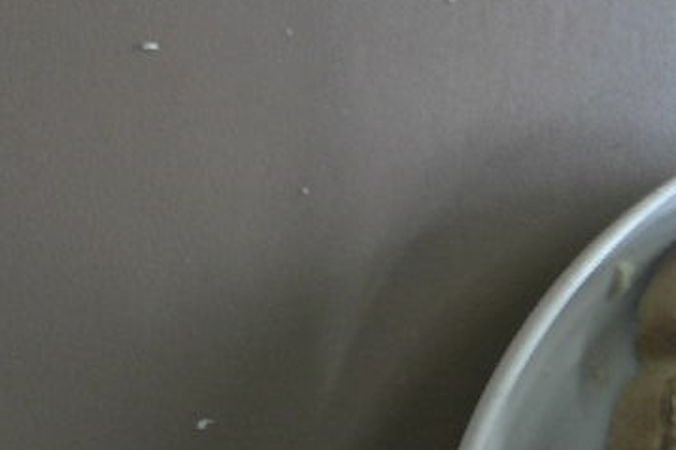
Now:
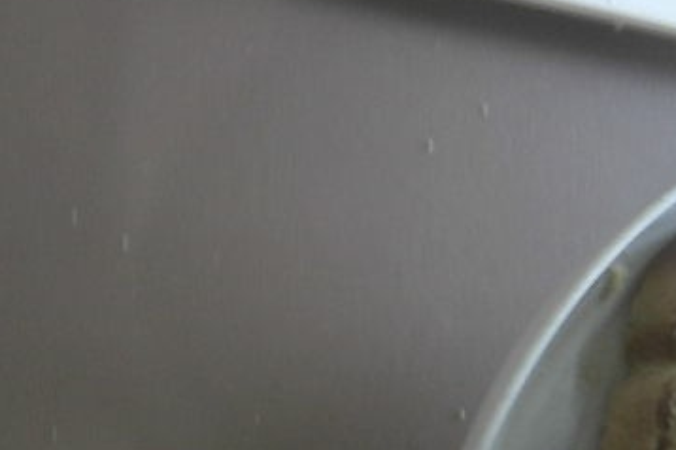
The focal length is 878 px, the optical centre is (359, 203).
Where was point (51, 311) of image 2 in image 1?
out of view
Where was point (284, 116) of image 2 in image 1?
out of view
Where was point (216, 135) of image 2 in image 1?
out of view
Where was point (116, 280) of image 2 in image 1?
out of view
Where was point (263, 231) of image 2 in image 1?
out of view
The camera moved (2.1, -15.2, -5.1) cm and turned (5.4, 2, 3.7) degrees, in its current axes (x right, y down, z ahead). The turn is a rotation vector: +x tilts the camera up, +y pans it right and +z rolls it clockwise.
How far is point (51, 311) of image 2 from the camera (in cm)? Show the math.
Same point in image 1: out of view, so can't triangulate
Depth by eye: about 20.8 cm
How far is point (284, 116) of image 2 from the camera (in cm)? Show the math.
Same point in image 1: out of view, so can't triangulate
Depth by eye: about 23.1 cm
